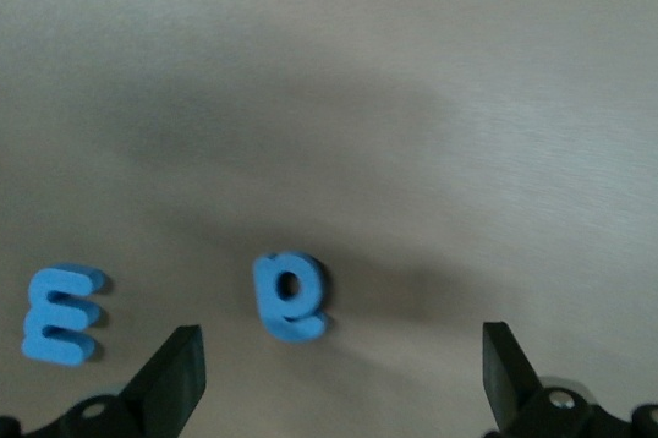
what's the forward distance to the small blue letter near (292, 316) from the fingertips along the tool axis
about 0.012 m

Please say if the small blue letter near (292, 316) is on the left or right of the tool.
left

